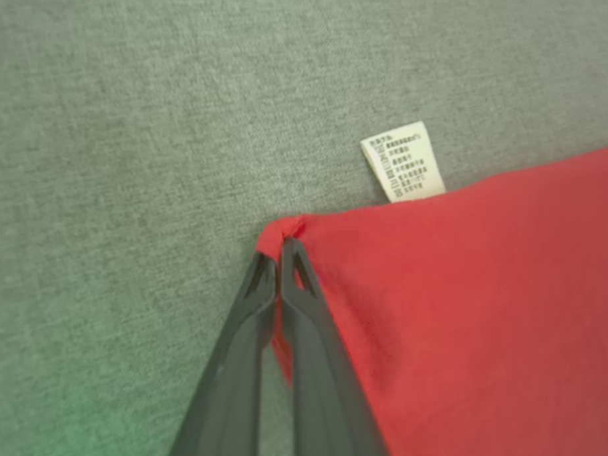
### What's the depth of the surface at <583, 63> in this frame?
Roughly 17.6 cm from the viewpoint.

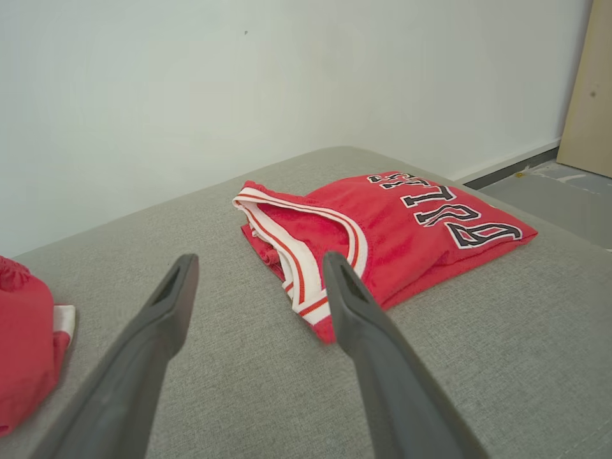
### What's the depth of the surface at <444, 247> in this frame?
Roughly 24.4 cm from the viewpoint.

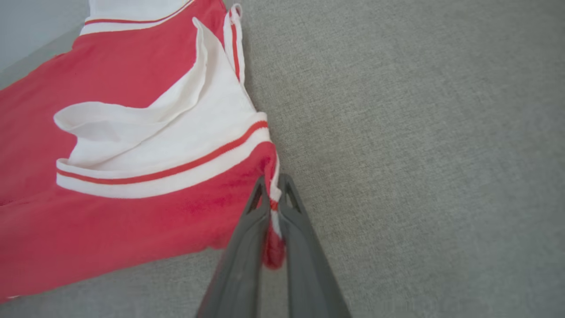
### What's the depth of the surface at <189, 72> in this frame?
Roughly 15.3 cm from the viewpoint.

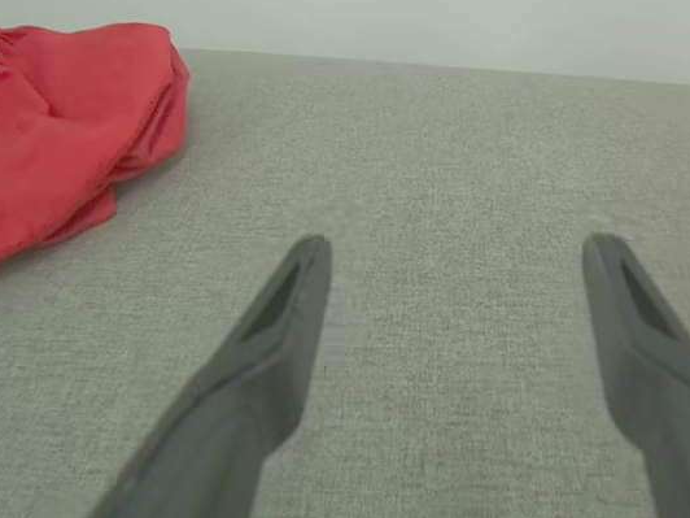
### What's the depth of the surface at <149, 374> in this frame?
Roughly 22.9 cm from the viewpoint.

